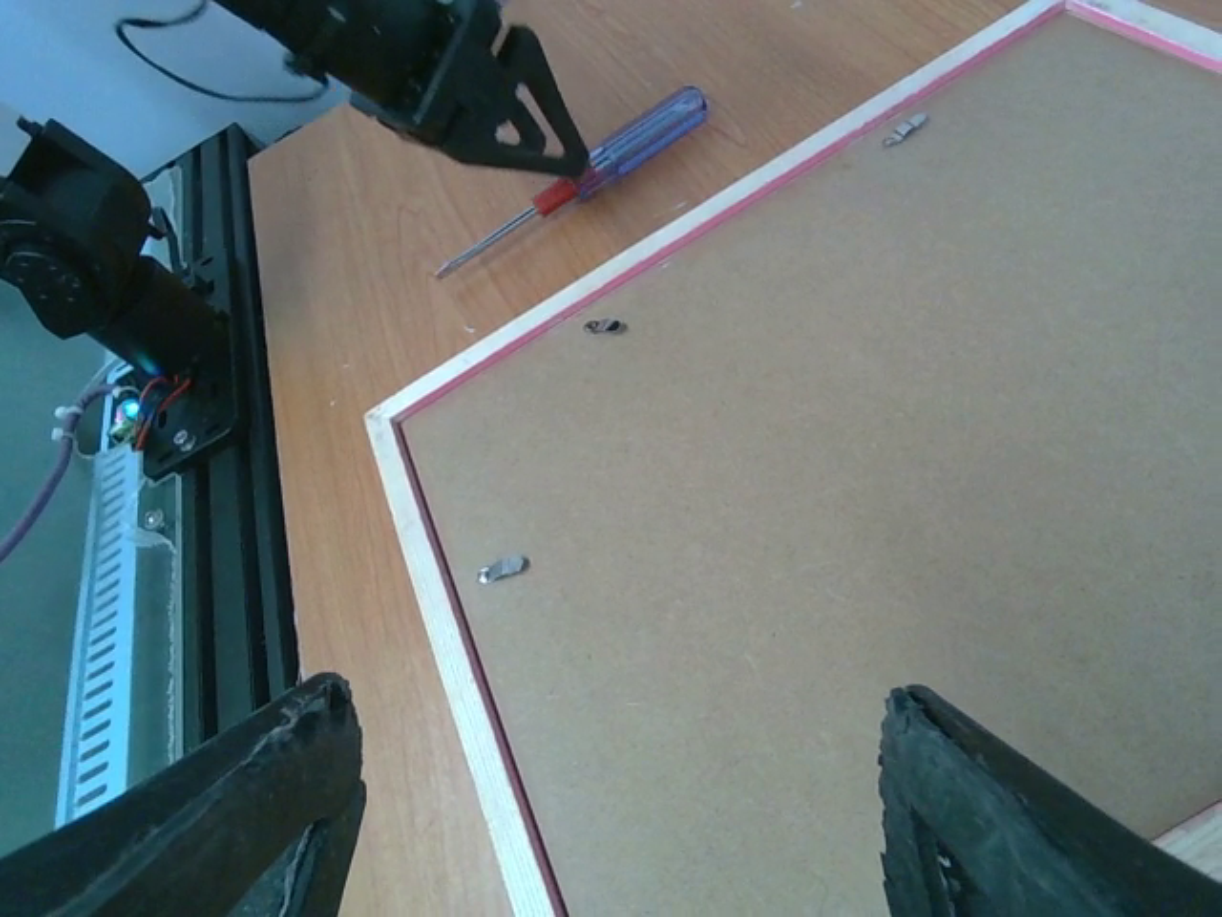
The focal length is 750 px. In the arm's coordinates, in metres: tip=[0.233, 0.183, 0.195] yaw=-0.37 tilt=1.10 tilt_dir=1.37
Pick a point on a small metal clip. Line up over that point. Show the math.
Small metal clip: pixel (510, 564)
Going straight down, the gripper lands at: (794, 851)
Error right in the image ≈ -0.107 m
Error up in the image ≈ 0.114 m
Image right, in the arm's axes = (cos(yaw), sin(yaw)) = (cos(-0.37), sin(-0.37)) = (0.932, -0.362)
Image up, in the arm's axes = (-sin(yaw), cos(yaw)) = (0.362, 0.932)
Move = error right × image right + error up × image up = -0.107 × (0.932, -0.362) + 0.114 × (0.362, 0.932) = (-0.058, 0.145) m
Goal = tip + move = (0.233, 0.183) + (-0.058, 0.145) = (0.175, 0.328) m
Length of the move = √((-0.058)² + 0.145²) = 0.156 m
Already lined up (within 0.02 m)? 0.156 ≥ 0.02, so no
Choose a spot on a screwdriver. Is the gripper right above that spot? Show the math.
Screwdriver: pixel (638, 142)
Going straight down, the gripper lands at: (794, 851)
Error right in the image ≈ -0.042 m
Error up in the image ≈ 0.374 m
Image right, in the arm's axes = (cos(yaw), sin(yaw)) = (cos(-0.37), sin(-0.37)) = (0.932, -0.362)
Image up, in the arm's axes = (-sin(yaw), cos(yaw)) = (0.362, 0.932)
Move = error right × image right + error up × image up = -0.042 × (0.932, -0.362) + 0.374 × (0.362, 0.932) = (0.096, 0.364) m
Goal = tip + move = (0.233, 0.183) + (0.096, 0.364) = (0.329, 0.547) m
Length of the move = √(0.096² + 0.364²) = 0.376 m
Lined up (within 0.02 m)? 0.376 ≥ 0.02, so no
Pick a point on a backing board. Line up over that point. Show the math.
Backing board: pixel (892, 438)
Going straight down, the gripper lands at: (794, 851)
Error right in the image ≈ 0.057 m
Error up in the image ≈ 0.143 m
Image right, in the arm's axes = (cos(yaw), sin(yaw)) = (cos(-0.37), sin(-0.37)) = (0.932, -0.362)
Image up, in the arm's axes = (-sin(yaw), cos(yaw)) = (0.362, 0.932)
Move = error right × image right + error up × image up = 0.057 × (0.932, -0.362) + 0.143 × (0.362, 0.932) = (0.105, 0.113) m
Goal = tip + move = (0.233, 0.183) + (0.105, 0.113) = (0.338, 0.296) m
Length of the move = √(0.105² + 0.113²) = 0.154 m
Already lined up (within 0.02 m)? 0.154 ≥ 0.02, so no
